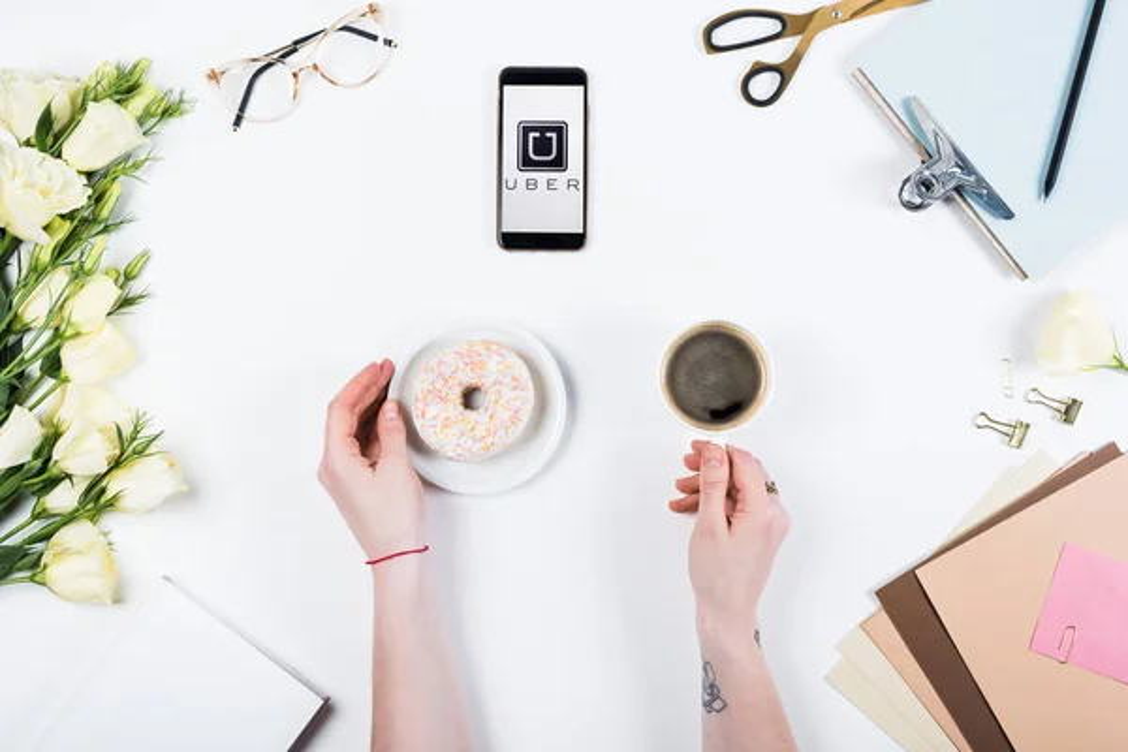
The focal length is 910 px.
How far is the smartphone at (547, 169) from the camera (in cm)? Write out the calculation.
Opposite edges: (541, 66), (541, 250)
Real size across the view ≈ 18.8 cm
Size in the image = 250 - 66 = 184 px
Distance = focal length × real size / size in the image = 910 × 18.8 / 184 = 93.0 cm
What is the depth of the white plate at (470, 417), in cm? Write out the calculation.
Opposite edges: (388, 397), (567, 397)
Real size across the view ≈ 17.8 cm
Size in the image = 567 - 388 = 179 px
Distance = focal length × real size / size in the image = 910 × 17.8 / 179 = 90.5 cm
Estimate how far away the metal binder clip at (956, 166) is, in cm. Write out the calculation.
Opposite edges: (904, 98), (1007, 220)
Real size across the view ≈ 15.6 cm
Size in the image = √((1007 - 904)² + (220 - 98)²) = 160 px
Distance = focal length × real size / size in the image = 910 × 15.6 / 160 = 88.7 cm
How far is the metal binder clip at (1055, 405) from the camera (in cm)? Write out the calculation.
Opposite edges: (1025, 393), (1079, 414)
Real size across the view ≈ 5.8 cm
Size in the image = √((1079 - 1025)² + (414 - 393)²) = 58 px
Distance = focal length × real size / size in the image = 910 × 5.8 / 58 = 91.0 cm
